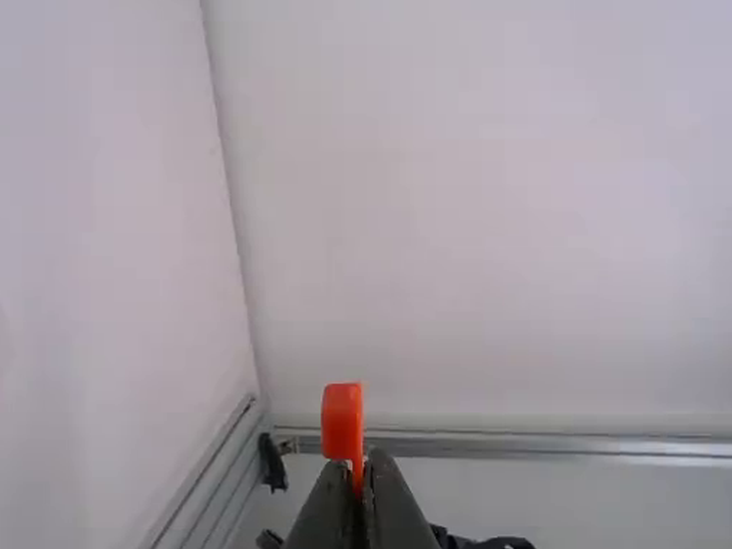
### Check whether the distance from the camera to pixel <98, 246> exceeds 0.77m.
no

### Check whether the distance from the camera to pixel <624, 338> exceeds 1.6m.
no

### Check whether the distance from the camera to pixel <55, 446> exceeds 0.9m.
no

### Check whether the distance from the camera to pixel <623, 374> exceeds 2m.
no

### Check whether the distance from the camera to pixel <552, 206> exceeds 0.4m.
yes

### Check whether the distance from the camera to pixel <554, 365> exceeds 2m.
no

